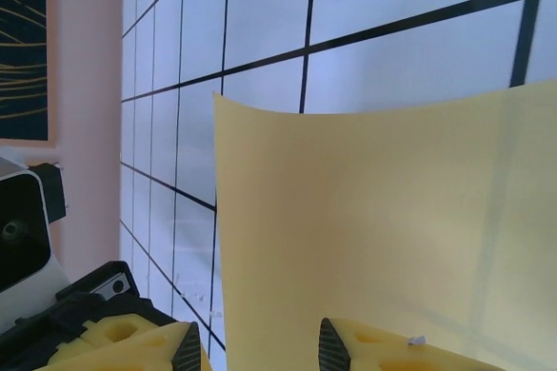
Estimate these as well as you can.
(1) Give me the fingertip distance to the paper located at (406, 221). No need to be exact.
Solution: 0.07 meters
